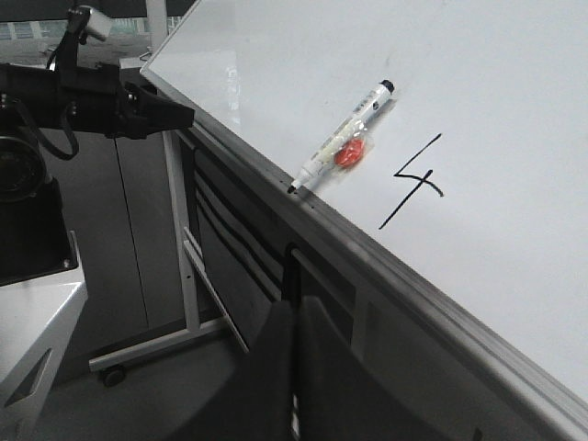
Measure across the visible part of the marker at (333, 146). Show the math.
Real span ≈ 12.6 cm
Edge pixels: (294, 190), (391, 83)
Apparent span = √((391 - 294)² + (190 - 83)²) = 144 px
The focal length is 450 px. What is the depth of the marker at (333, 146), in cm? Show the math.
Depth = focal length × real span / apparent span = 450 × 12.6 / 144 = 39.4 cm
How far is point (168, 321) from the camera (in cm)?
132.4
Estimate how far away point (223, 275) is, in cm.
84.7
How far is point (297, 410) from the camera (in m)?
0.094
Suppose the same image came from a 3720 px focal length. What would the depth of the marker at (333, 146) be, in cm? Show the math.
Depth = focal length × real span / apparent span = 3720 × 12.6 / 144 = 325.5 cm
